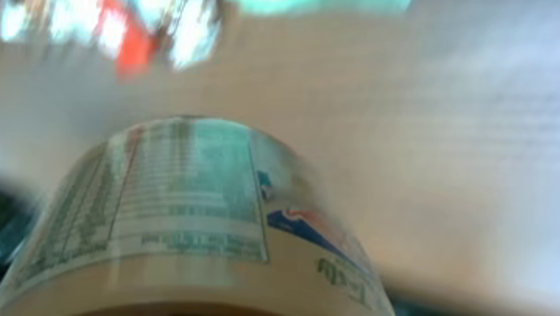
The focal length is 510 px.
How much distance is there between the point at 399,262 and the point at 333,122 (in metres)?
0.116

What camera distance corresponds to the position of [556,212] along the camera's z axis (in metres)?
0.256

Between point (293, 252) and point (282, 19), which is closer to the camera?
point (293, 252)

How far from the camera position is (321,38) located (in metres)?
0.248

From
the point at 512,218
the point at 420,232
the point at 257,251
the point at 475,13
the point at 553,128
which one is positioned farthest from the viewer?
the point at 420,232

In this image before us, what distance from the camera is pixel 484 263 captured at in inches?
11.96

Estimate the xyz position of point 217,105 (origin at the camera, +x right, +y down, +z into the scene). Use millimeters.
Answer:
(-41, -34, 321)

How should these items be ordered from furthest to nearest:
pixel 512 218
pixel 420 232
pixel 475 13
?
pixel 420 232 → pixel 512 218 → pixel 475 13

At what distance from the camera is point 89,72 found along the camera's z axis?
14.52 inches

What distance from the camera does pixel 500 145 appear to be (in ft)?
0.799

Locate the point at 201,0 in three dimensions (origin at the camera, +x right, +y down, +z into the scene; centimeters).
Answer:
(-3.8, -7.5, 23.9)

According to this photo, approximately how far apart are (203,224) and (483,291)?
29.3cm

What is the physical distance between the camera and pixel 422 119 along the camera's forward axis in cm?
25.3

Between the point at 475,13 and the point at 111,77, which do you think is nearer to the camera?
the point at 475,13

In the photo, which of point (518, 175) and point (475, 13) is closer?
point (475, 13)

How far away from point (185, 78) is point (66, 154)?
0.252 metres

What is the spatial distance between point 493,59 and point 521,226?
97 millimetres

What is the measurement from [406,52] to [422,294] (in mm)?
190

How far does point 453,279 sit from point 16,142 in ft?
1.574

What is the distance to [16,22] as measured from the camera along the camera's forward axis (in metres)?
0.297

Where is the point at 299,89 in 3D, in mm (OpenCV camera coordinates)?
(9, -37, 278)

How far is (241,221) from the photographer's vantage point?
7.3 cm

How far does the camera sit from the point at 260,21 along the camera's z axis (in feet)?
0.841
